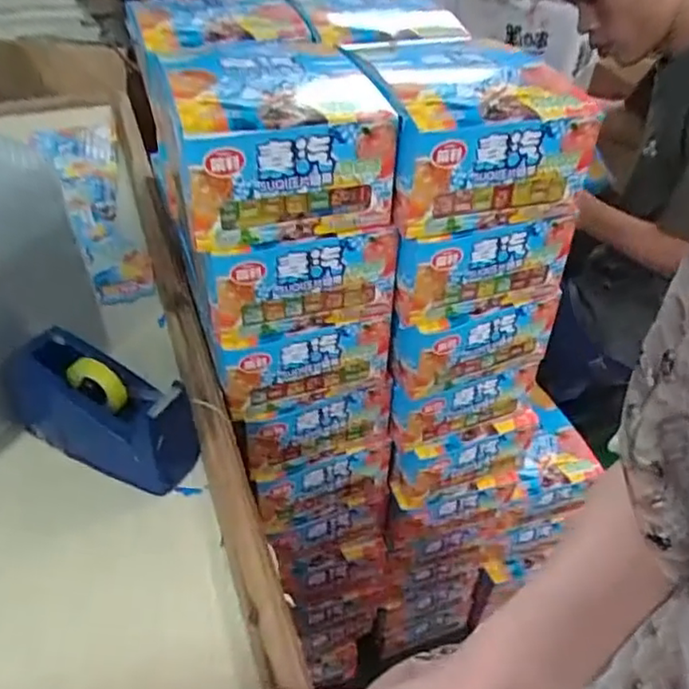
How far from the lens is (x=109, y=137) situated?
912 mm

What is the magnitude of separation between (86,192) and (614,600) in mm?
727

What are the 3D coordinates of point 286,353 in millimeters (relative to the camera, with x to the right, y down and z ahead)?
(-50, 8, 544)

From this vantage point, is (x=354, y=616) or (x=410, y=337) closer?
(x=410, y=337)

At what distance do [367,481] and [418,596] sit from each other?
0.982ft

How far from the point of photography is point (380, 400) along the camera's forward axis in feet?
2.073

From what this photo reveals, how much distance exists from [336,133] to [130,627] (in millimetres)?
355

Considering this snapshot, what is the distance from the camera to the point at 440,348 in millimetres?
572

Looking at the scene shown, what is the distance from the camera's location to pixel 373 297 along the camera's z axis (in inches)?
21.45

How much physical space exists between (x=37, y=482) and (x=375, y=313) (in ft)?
0.988

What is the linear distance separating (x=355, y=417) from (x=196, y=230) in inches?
10.34

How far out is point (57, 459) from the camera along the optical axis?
0.500 metres

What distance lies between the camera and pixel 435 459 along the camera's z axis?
2.216 feet

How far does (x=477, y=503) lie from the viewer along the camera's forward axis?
76.0cm

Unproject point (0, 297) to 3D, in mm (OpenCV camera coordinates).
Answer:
(-267, -36, 493)

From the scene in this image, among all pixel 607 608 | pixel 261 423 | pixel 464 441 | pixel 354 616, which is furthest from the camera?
pixel 354 616

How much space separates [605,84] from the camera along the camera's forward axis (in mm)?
1708

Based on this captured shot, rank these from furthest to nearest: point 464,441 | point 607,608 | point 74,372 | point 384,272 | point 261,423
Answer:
point 464,441 → point 261,423 → point 384,272 → point 74,372 → point 607,608

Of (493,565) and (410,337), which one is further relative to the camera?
(493,565)

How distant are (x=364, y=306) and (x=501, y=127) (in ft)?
0.594

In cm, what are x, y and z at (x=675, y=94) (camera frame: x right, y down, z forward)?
(44.2, -33.4, 84.9)

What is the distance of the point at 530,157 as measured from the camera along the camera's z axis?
1.568 feet

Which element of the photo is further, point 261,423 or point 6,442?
point 261,423
